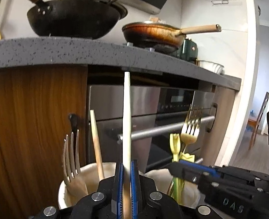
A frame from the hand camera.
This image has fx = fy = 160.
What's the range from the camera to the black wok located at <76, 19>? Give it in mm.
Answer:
Depth: 387 mm.
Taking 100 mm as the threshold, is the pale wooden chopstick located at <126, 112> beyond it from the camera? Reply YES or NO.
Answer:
YES.
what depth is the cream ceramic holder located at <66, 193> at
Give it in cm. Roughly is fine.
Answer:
Maybe 10 cm.
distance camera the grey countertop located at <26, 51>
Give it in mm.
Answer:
It's roughly 175 mm from the lens.
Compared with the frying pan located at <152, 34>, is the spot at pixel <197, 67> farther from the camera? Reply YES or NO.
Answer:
NO.
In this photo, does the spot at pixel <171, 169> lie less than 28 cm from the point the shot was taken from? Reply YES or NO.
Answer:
YES.
